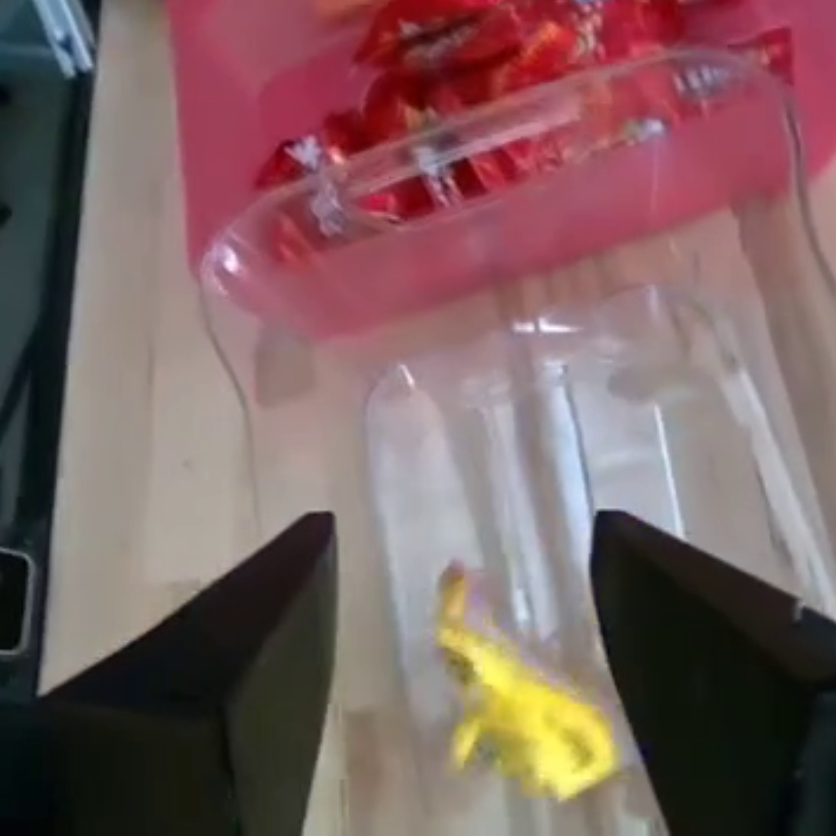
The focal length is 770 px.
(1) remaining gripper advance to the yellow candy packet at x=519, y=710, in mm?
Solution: 86
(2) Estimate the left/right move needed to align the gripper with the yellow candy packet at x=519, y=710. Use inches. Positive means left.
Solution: -0.9
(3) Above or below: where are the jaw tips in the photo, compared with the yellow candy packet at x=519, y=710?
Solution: above
